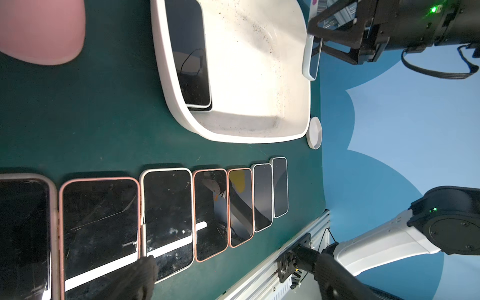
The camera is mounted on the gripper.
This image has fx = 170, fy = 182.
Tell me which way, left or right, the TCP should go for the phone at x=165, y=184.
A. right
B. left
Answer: B
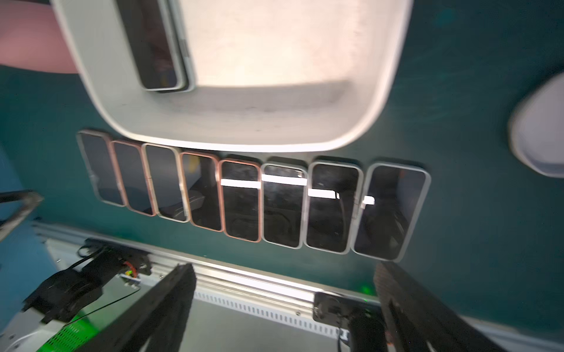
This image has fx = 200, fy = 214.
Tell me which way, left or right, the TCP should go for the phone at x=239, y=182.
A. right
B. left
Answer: B
